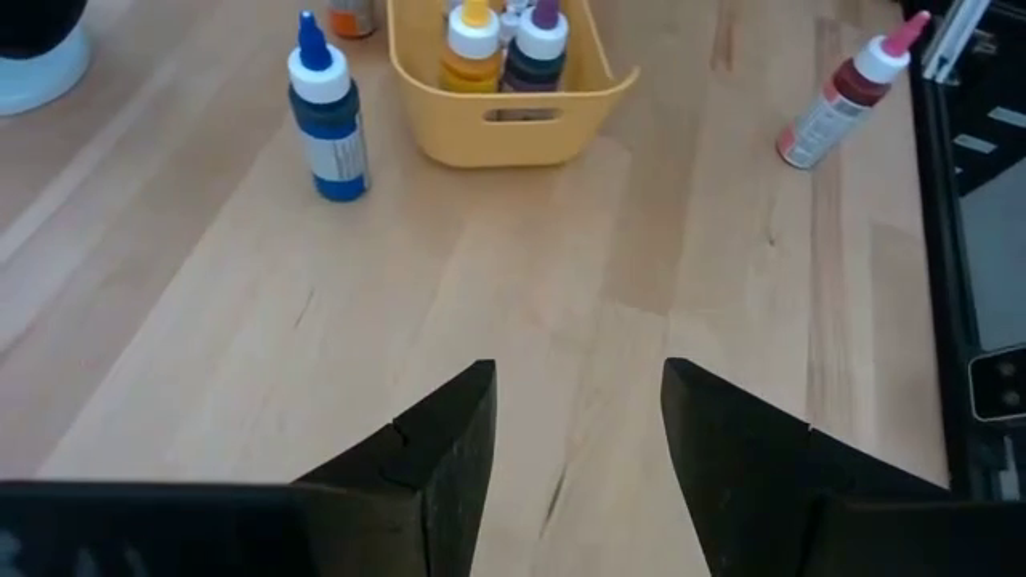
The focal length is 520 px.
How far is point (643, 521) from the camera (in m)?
0.27
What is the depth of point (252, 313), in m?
0.29
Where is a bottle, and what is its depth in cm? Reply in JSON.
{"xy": [856, 87], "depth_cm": 33.8}
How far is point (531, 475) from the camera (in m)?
0.27
